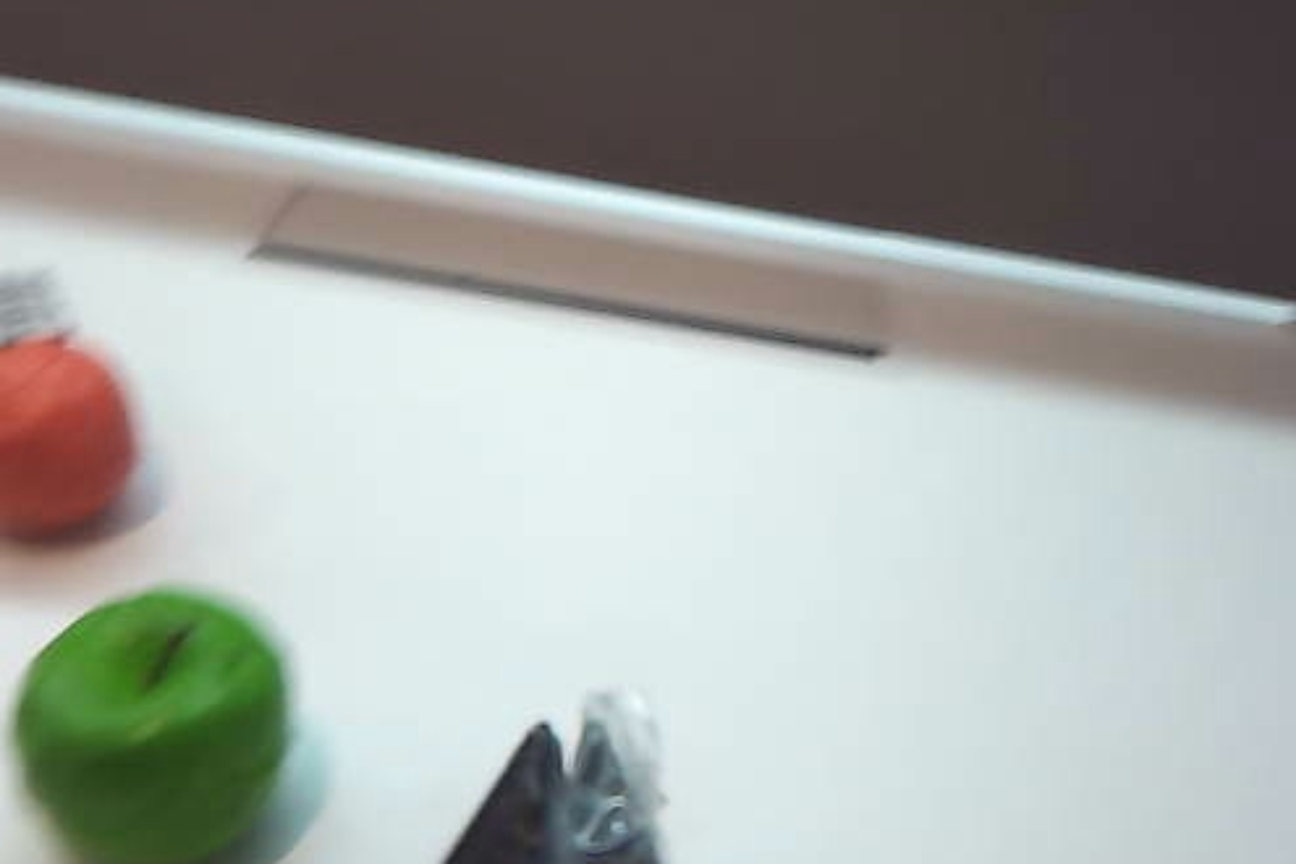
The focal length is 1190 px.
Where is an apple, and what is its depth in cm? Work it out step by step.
Position in the image: (150, 718)
Opposite edges: (82, 616), (232, 837)
Apparent span = √((232 - 82)² + (837 - 616)²) = 267 px
Actual span ≈ 8.1 cm
Distance = focal length · actual span / apparent span = 1190 · 8.1 / 267 = 36.1 cm
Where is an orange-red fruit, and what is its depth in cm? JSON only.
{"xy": [37, 441], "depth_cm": 44.8}
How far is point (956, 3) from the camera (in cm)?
72.1
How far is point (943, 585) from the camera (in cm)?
54.6
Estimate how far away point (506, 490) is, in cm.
55.1
